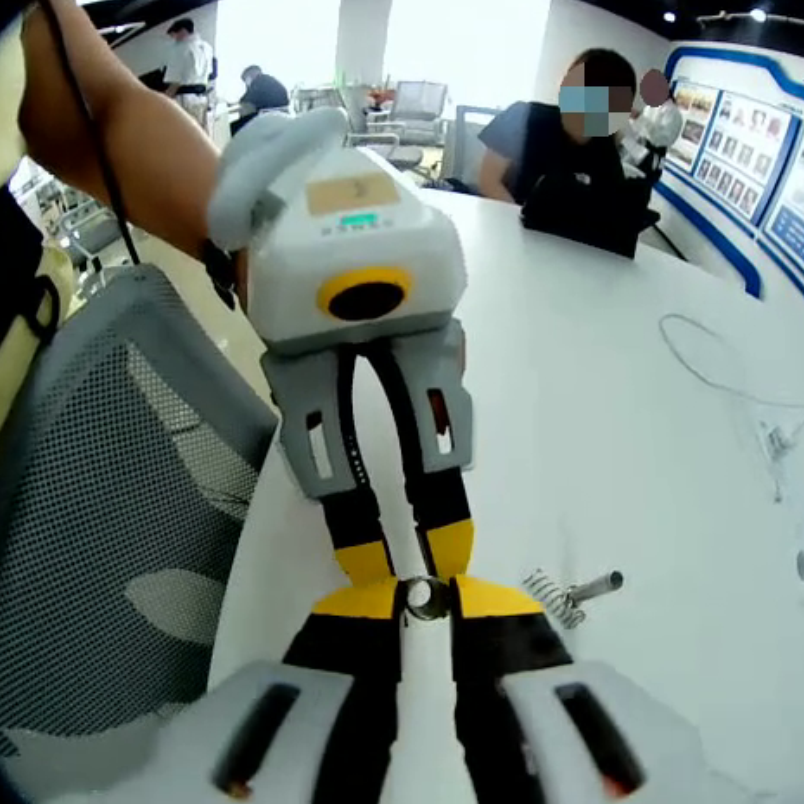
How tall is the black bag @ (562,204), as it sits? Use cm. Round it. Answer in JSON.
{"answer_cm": 11}
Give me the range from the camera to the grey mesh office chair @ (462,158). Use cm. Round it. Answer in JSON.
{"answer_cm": 107}
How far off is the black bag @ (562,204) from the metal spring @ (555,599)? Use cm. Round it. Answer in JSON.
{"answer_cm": 58}
